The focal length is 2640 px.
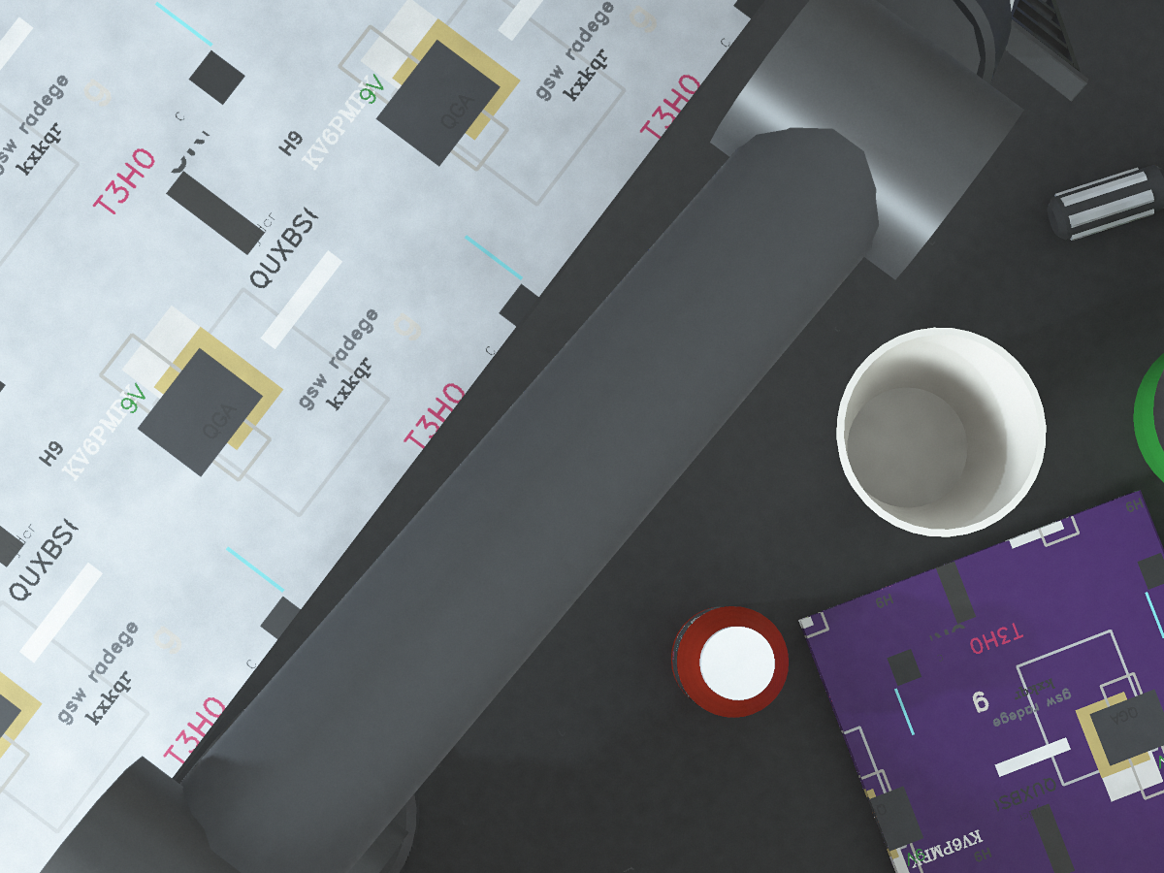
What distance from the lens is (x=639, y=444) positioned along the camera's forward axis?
0.81 metres

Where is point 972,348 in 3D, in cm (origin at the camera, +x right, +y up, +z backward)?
(16.1, 3.6, -108.8)

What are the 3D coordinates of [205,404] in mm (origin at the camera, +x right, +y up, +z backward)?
(-261, 22, -1829)

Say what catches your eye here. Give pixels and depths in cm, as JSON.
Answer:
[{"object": "cup", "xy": [941, 432], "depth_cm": 117.9}]

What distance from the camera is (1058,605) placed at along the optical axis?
116.6cm

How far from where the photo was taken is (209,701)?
1815 millimetres

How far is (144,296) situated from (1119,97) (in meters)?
0.84

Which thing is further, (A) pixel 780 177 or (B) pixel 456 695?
(A) pixel 780 177

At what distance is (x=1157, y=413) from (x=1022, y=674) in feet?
0.43

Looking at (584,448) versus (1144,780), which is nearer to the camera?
(584,448)

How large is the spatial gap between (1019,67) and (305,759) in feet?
1.90

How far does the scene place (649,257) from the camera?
83.7 centimetres

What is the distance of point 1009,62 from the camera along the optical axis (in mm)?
1194

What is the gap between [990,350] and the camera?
107.8 centimetres

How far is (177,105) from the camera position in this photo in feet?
6.04

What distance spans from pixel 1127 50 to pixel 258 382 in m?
0.80

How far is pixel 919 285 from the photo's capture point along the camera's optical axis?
1187mm

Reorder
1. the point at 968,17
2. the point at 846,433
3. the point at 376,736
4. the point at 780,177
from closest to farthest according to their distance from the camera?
the point at 376,736
the point at 780,177
the point at 968,17
the point at 846,433
